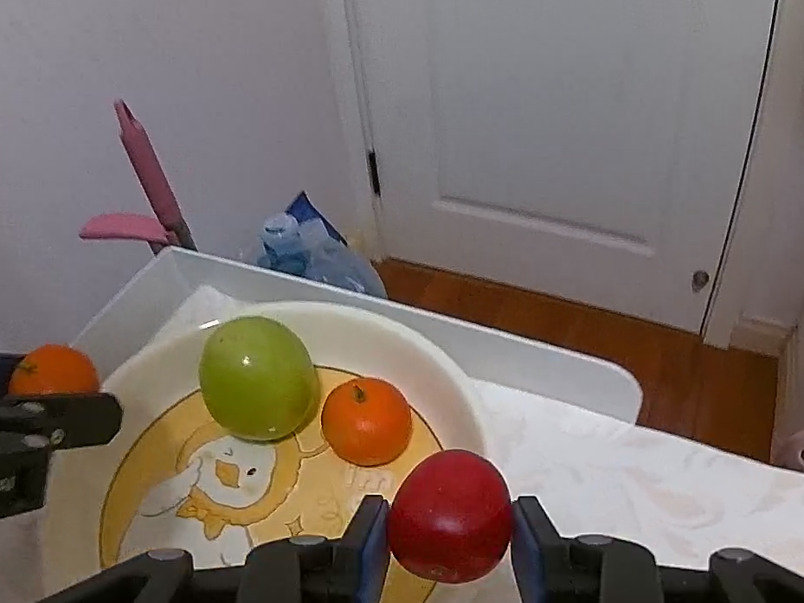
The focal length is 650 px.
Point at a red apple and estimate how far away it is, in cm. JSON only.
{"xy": [449, 516], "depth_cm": 13.1}
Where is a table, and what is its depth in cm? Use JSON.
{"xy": [741, 509], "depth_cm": 26.1}
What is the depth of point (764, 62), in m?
0.87
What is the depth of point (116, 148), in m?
0.80
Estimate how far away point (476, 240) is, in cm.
142.2
